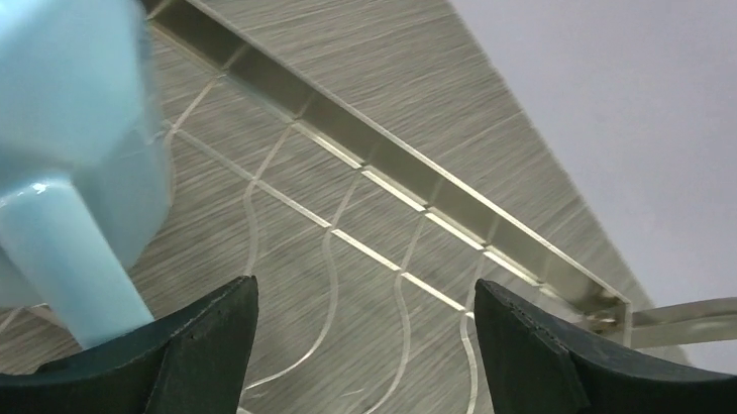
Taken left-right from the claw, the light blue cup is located 6.2cm left.
